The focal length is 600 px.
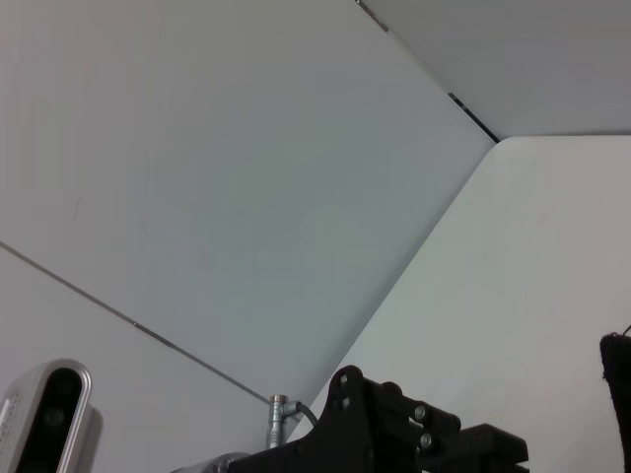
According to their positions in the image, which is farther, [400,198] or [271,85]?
[400,198]

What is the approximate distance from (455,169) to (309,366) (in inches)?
11.40

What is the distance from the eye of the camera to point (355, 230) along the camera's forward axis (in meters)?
0.670

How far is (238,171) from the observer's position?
59.6cm

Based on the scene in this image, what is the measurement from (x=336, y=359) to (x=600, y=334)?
316 millimetres

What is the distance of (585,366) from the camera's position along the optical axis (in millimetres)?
439

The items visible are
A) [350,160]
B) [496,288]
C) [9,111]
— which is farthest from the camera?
[350,160]

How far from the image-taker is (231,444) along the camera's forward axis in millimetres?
647

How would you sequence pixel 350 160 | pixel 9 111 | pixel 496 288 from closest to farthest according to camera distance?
pixel 9 111
pixel 496 288
pixel 350 160

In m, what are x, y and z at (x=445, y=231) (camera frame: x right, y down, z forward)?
(0.143, -0.008, 0.697)

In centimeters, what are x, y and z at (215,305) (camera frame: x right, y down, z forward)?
(-10.9, 6.9, 60.9)

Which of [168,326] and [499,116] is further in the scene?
[499,116]

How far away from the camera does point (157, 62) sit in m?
0.545

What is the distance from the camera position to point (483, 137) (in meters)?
0.726

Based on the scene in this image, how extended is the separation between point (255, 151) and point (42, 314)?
0.248 metres

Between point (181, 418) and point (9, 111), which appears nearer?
point (9, 111)

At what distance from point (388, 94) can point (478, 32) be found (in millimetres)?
129

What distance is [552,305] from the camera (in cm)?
49.9

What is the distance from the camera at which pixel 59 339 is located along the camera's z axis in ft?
1.795

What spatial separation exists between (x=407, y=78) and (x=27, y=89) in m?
0.381

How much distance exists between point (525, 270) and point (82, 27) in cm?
44.5

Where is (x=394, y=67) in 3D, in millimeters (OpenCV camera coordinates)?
(79, -187, 656)

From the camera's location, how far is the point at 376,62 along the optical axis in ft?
2.114
